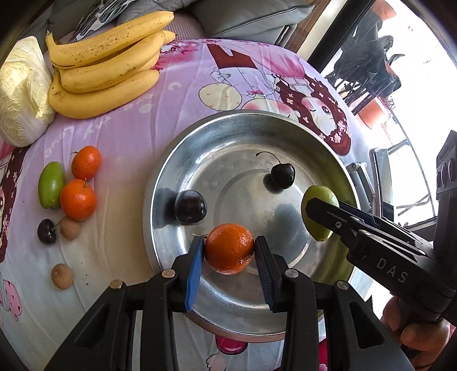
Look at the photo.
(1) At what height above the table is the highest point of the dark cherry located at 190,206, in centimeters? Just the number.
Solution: 1.7
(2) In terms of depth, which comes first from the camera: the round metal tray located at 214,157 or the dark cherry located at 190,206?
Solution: dark cherry
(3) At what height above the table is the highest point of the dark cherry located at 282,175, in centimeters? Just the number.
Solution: 1.6
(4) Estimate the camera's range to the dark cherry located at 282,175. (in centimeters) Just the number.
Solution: 17.5
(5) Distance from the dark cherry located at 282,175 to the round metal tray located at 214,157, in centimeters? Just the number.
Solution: 7.4
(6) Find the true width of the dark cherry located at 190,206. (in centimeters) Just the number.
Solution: 2.7
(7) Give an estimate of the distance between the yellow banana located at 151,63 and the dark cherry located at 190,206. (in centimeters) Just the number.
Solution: 22.9
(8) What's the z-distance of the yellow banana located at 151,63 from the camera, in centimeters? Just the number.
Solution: 18.8
